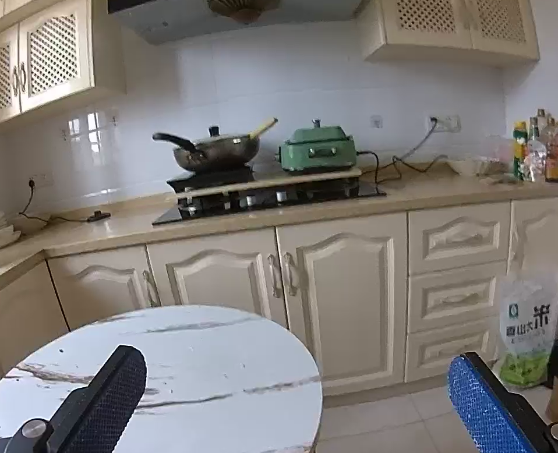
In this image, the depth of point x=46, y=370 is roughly 0.5 m.
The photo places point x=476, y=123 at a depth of 1.7 m.
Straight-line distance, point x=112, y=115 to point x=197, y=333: 1.4 m.
